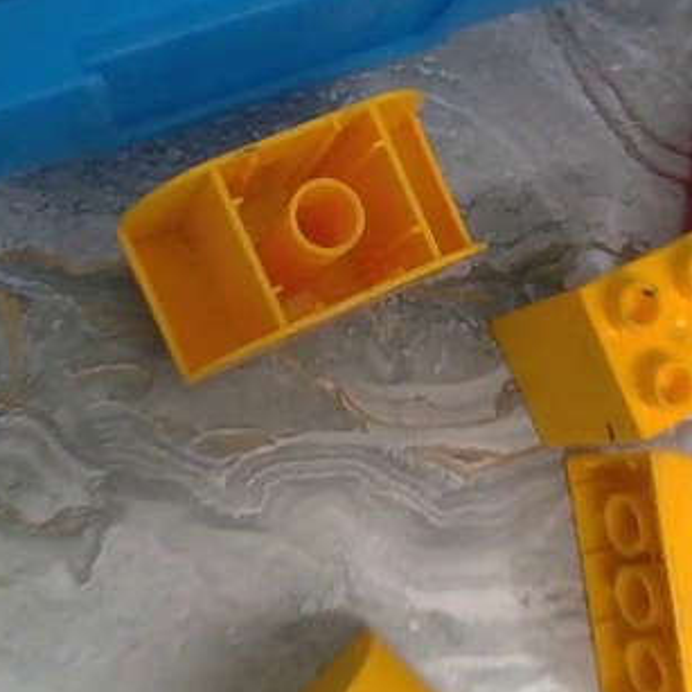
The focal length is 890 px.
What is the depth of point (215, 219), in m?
0.15
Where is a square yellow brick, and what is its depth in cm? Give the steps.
Position in the image: (618, 357)
Edges: (603, 278), (668, 426)
Apparent size = √((668 - 603)² + (426 - 278)²) = 162 px
True size ≈ 3.1 cm
Distance = focal length × true size / apparent size = 890 × 3.1 / 162 = 17.0 cm
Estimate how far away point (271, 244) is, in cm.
15.6
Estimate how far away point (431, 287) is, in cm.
19.9
